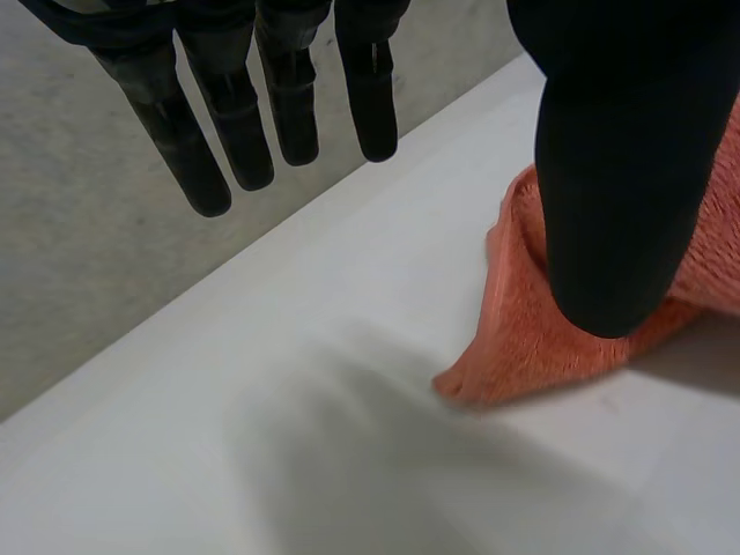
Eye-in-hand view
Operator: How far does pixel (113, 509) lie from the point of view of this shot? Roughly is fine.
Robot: Approximately 25 cm.
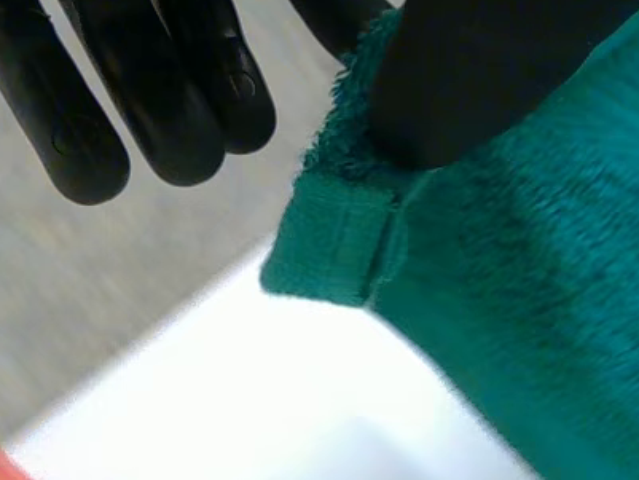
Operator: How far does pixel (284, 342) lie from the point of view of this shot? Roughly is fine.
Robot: Approximately 49 cm.
